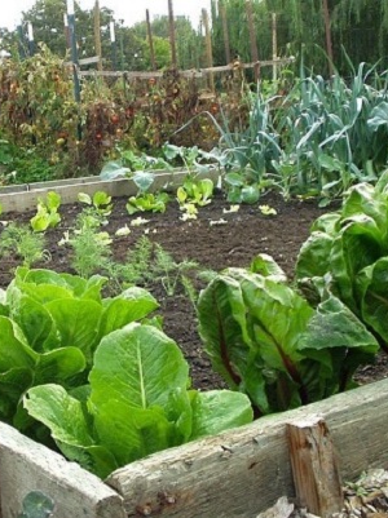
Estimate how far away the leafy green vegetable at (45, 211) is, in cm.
502.7
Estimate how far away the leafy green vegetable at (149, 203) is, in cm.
536.3
